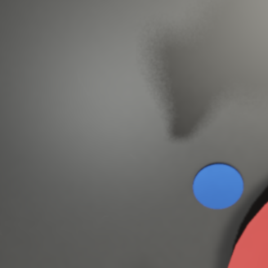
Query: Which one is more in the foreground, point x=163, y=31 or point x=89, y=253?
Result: point x=163, y=31
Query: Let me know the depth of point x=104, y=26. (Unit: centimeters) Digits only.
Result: 20.3
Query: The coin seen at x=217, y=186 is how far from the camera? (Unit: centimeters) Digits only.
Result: 22.2
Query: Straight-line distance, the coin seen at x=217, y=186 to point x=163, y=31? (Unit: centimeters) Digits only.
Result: 8.1
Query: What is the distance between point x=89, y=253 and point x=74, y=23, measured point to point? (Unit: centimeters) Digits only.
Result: 12.3
